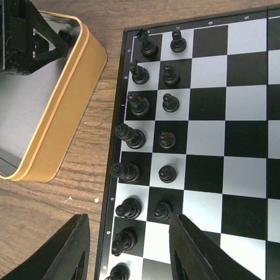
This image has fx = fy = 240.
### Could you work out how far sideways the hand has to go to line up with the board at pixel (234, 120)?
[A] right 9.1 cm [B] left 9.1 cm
A

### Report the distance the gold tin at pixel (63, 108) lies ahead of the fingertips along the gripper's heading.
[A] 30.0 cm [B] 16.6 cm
B

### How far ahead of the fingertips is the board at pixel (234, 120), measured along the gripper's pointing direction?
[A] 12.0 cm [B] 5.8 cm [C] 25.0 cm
A

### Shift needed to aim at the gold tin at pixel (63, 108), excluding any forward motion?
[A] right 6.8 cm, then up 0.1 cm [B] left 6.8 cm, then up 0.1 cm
B

